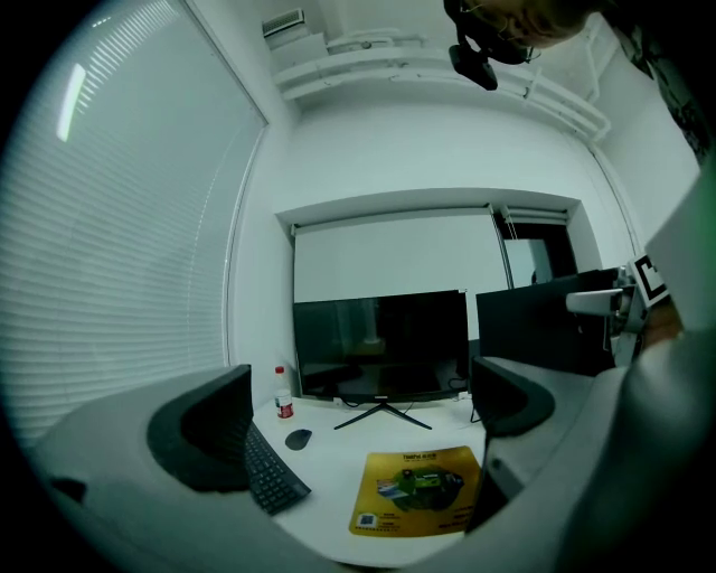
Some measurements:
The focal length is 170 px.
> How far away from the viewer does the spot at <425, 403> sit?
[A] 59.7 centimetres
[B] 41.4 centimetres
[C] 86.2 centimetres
[A]
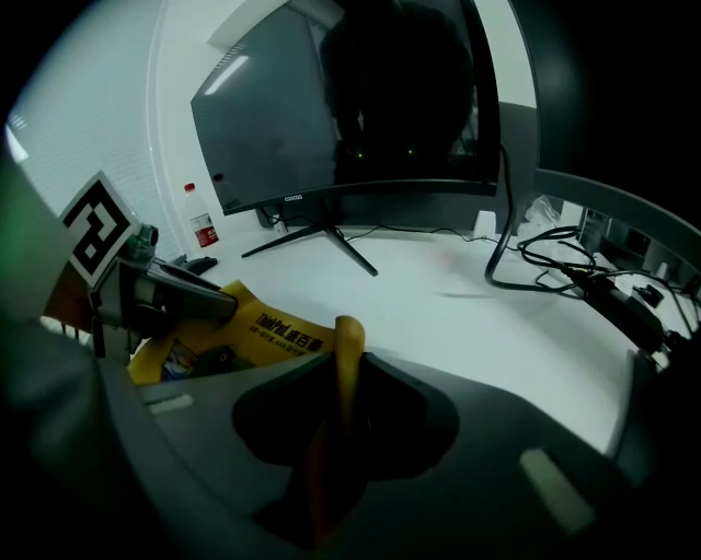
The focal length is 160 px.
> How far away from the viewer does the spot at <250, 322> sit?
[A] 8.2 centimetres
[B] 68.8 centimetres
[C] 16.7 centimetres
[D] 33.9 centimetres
[C]
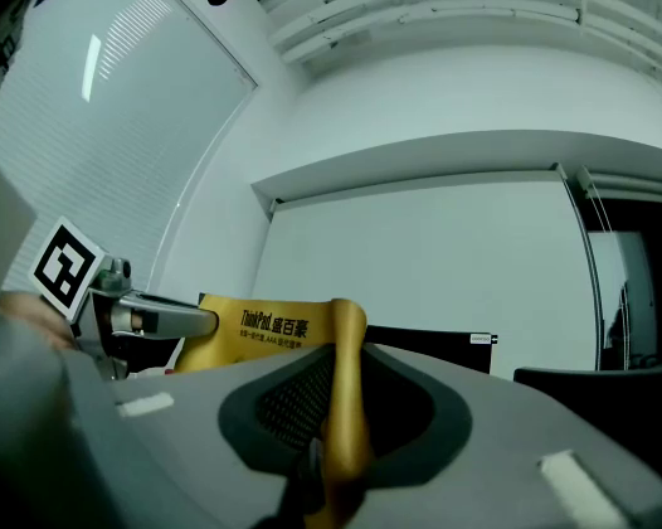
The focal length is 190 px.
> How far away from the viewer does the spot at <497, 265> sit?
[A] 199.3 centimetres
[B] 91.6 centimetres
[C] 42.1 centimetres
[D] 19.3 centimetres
[C]
